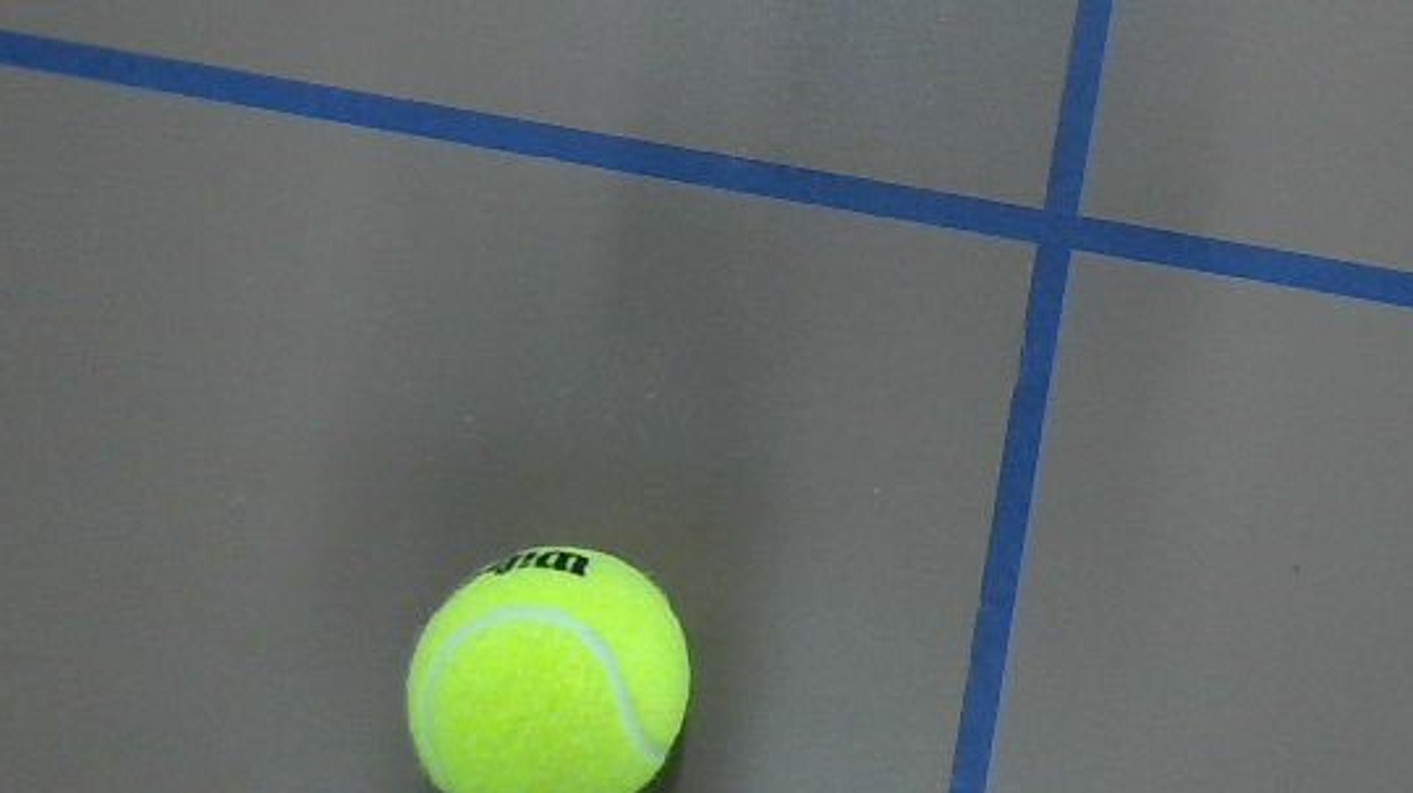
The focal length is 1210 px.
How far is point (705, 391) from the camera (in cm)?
34.8
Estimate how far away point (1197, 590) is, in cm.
34.4
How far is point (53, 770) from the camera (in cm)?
34.0
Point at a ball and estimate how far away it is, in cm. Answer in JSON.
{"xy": [545, 692], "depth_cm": 28.1}
